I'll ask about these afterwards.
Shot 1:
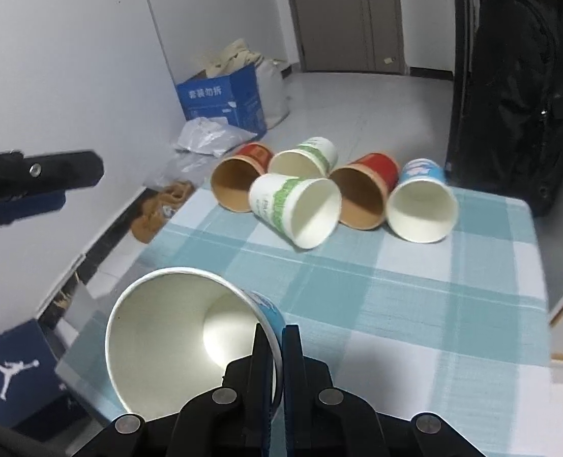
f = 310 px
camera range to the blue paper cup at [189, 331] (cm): 15.4
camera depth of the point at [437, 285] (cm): 23.4
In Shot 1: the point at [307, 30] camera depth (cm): 160.8
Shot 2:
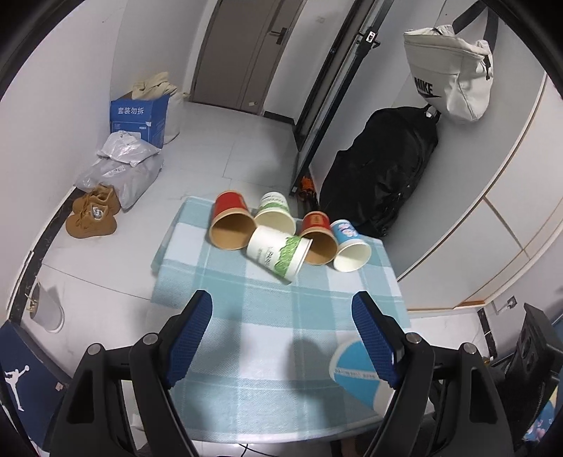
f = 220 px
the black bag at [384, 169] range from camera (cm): 41.6
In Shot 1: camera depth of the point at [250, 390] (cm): 8.2
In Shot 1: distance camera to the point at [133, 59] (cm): 81.5
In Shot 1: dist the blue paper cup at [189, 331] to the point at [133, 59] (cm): 98.9
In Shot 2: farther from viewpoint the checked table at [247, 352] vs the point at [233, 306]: point at [233, 306]
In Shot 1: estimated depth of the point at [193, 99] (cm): 104.5
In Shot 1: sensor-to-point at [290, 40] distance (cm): 166.9
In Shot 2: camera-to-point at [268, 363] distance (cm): 17.9
